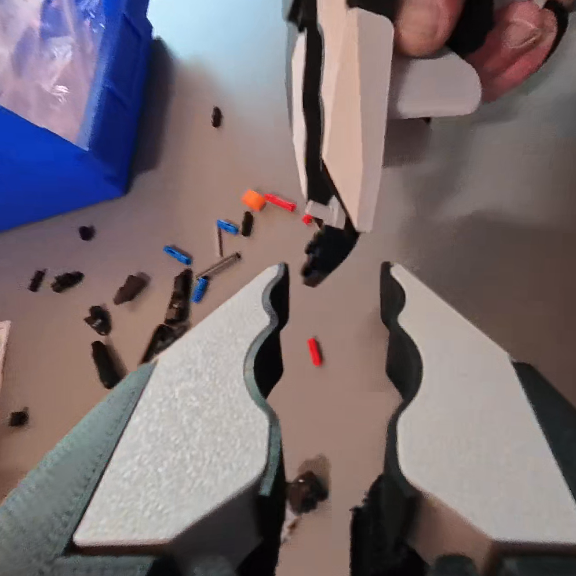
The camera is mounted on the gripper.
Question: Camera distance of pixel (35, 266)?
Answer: I'd estimate 38.7 cm.

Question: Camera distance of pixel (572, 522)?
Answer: I'd estimate 5.9 cm.

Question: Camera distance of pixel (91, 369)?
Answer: I'd estimate 31.6 cm.

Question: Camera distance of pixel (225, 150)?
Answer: I'd estimate 34.8 cm.

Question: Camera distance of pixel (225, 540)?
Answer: I'd estimate 6.7 cm.

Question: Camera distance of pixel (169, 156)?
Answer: I'd estimate 37.3 cm.

